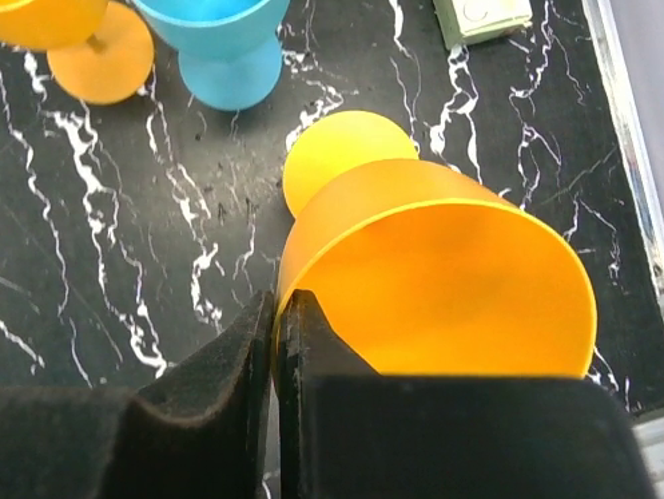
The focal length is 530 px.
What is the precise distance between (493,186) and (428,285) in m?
0.237

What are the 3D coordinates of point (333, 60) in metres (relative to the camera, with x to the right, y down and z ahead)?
(0.001, -0.139, 0.386)

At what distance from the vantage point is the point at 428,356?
18.7cm

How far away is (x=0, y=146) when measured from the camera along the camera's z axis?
358mm

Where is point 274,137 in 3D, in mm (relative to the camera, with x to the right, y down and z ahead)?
(-42, -82, 382)

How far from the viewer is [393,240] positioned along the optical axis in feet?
0.616

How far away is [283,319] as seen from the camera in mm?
129

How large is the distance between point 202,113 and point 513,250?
0.908 ft

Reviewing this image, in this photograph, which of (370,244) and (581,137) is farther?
(581,137)

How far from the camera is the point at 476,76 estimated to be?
39.9 centimetres

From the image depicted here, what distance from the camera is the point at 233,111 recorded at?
14.86 inches

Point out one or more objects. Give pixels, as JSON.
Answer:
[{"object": "orange wine glass", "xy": [442, 276]}]

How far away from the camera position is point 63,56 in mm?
357

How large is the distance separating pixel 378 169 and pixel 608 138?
33.7 cm

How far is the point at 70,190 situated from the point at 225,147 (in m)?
0.114

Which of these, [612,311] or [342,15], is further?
[612,311]

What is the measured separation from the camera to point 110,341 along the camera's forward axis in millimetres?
370
